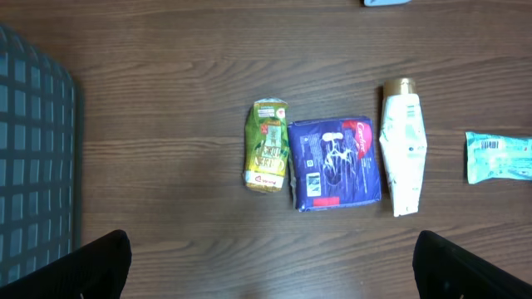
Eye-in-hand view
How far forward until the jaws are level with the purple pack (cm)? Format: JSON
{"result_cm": 24.8}
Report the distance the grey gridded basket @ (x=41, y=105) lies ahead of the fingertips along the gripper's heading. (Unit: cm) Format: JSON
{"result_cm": 23.3}
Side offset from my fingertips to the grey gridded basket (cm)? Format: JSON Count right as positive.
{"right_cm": -26.4}
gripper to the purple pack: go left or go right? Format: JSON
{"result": "right"}
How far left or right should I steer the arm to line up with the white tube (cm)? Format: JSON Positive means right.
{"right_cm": 20.9}
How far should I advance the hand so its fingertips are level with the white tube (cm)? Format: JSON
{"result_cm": 30.9}
